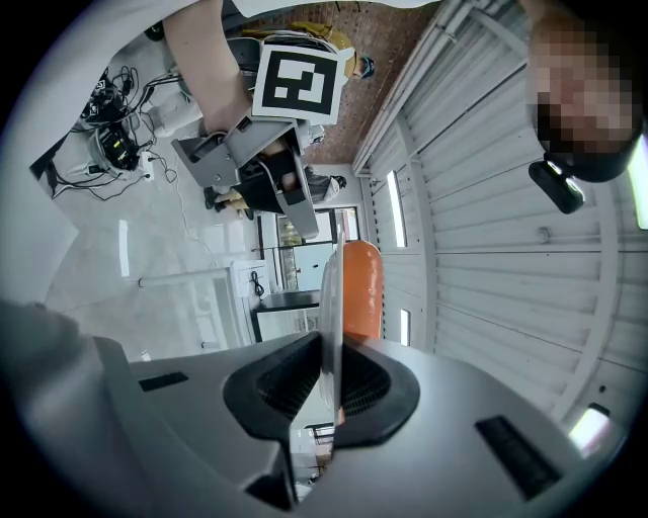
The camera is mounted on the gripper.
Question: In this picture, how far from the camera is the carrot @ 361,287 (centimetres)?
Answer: about 12.3 cm

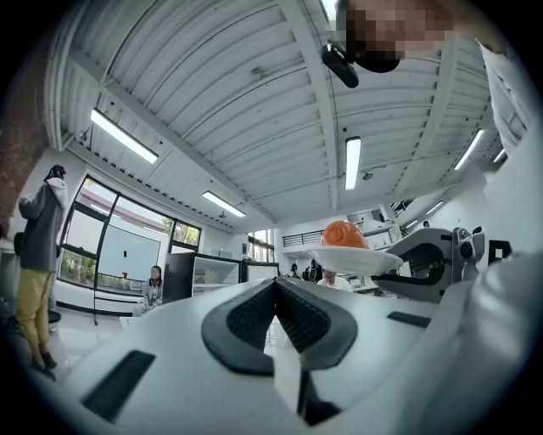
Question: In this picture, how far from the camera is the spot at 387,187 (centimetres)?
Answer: about 268.2 cm

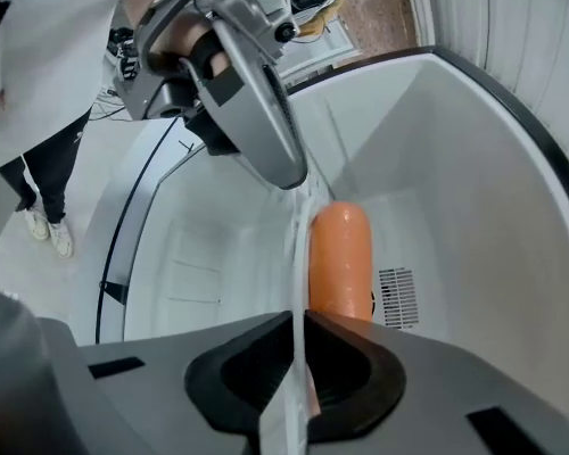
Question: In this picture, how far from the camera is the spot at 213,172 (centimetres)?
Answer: about 24.3 cm

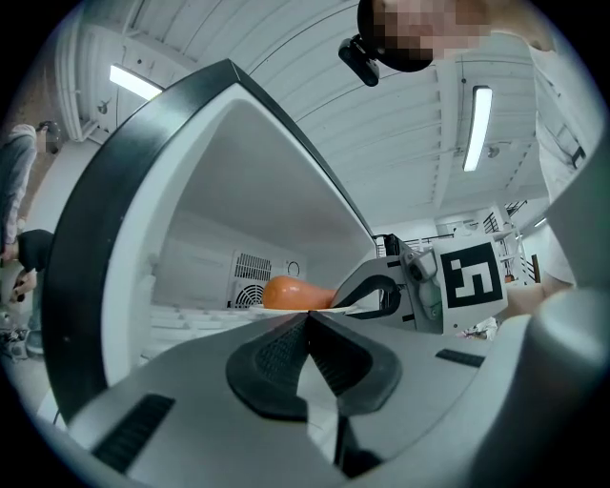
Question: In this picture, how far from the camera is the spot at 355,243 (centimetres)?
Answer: about 29.3 cm

